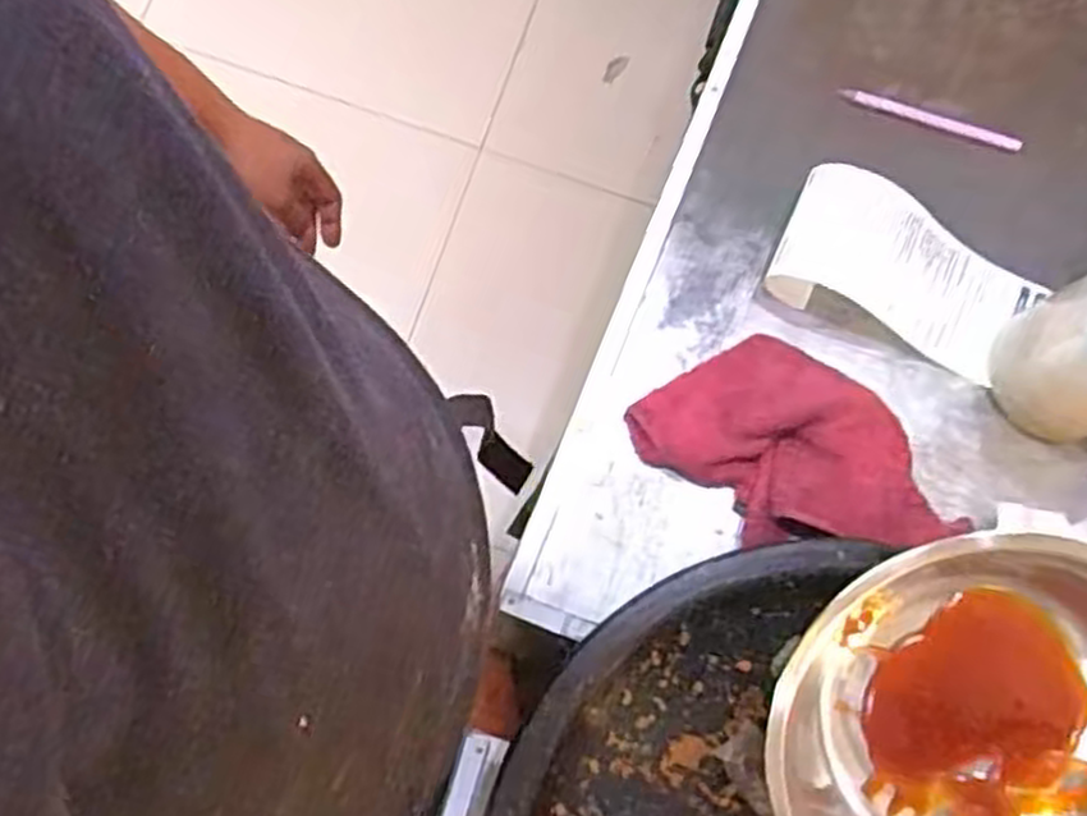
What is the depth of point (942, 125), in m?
0.634
